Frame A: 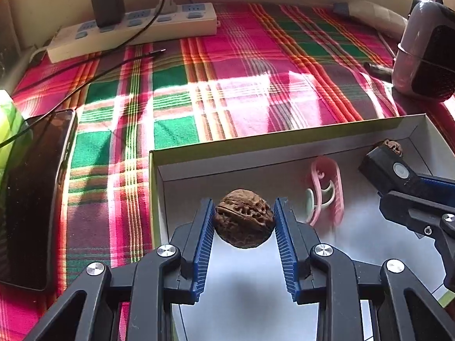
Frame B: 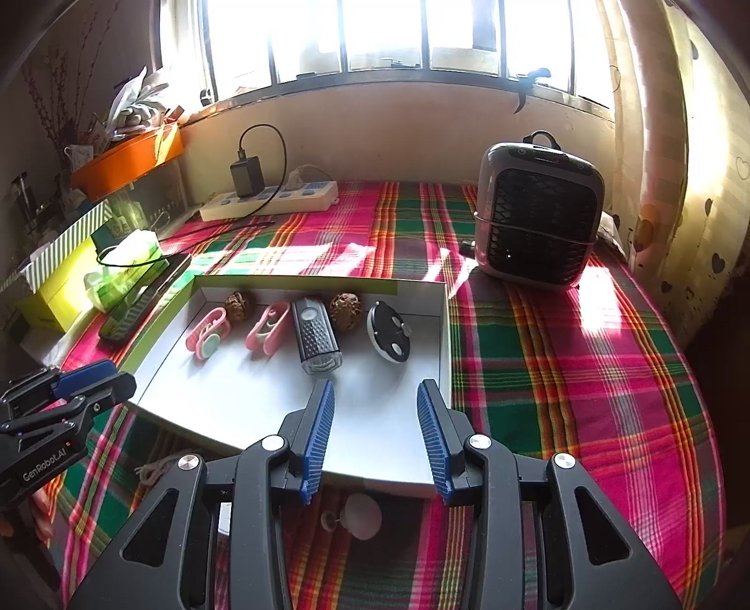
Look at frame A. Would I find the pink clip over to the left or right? right
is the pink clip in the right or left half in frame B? left
